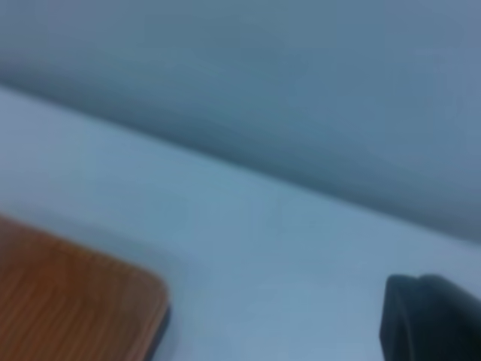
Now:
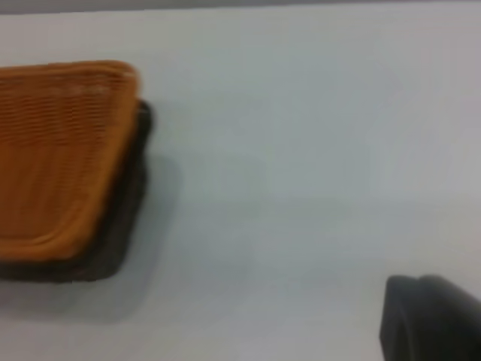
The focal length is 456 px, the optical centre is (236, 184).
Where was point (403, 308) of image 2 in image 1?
on the gripper
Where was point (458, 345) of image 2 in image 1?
on the gripper
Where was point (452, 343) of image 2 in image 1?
on the gripper
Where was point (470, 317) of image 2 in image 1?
on the gripper
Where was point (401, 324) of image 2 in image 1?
on the gripper
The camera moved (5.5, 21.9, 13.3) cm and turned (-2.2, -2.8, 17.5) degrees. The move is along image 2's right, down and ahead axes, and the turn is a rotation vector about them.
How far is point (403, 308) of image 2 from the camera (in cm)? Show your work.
Same point in image 1: it moves with the camera, so can't triangulate
Estimated depth ≈ 10.8 cm
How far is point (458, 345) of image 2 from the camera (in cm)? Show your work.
Same point in image 1: it moves with the camera, so can't triangulate
Estimated depth ≈ 9.0 cm
